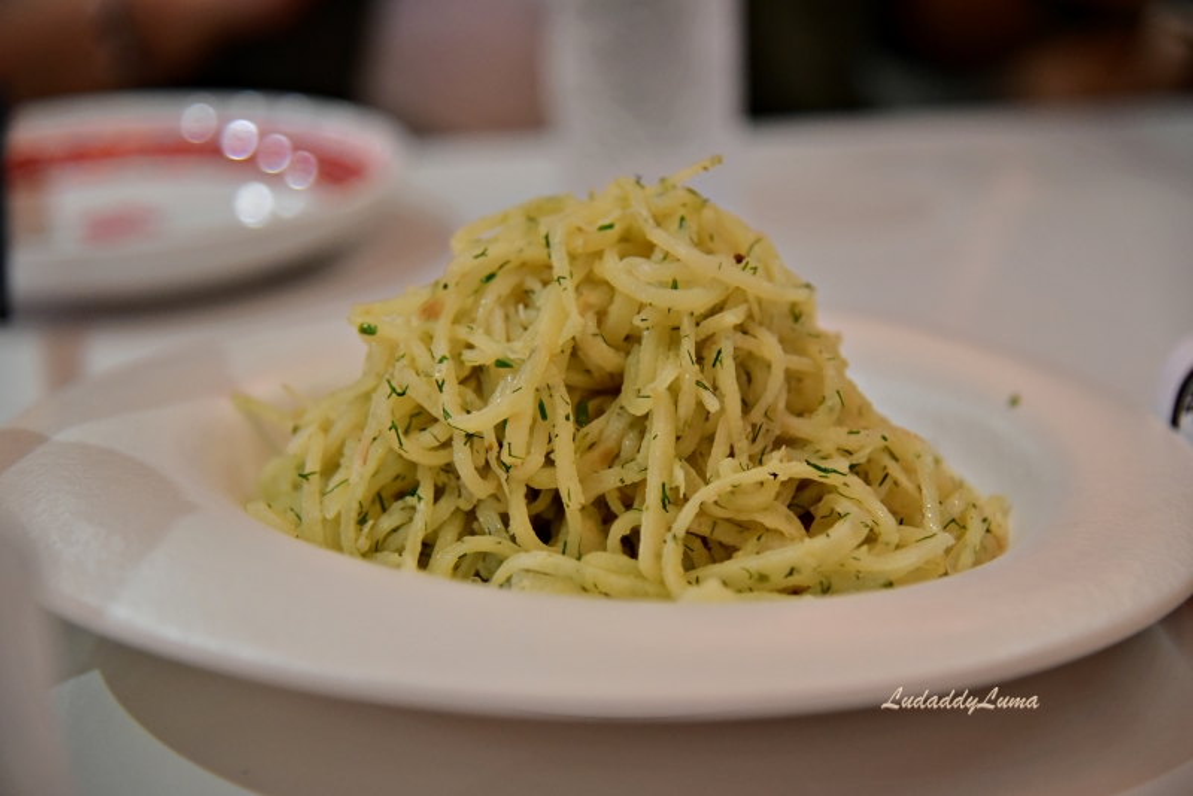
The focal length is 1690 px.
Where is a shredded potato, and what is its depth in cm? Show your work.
Position in the image: (618, 421)
Edges: (296, 409), (999, 498)
Apparent size = √((999 − 296)² + (498 − 409)²) = 709 px
True size ≈ 14.0 cm
Distance = focal length × true size / apparent size = 1690 × 14.0 / 709 = 33.4 cm
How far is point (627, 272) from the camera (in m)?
0.334
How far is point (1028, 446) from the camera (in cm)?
36.3
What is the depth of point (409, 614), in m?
0.273
